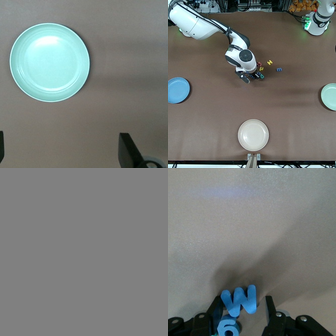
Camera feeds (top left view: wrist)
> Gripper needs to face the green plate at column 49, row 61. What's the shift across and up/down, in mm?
55 mm to the left, 48 mm up.
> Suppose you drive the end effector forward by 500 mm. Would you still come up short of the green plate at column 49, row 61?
No.
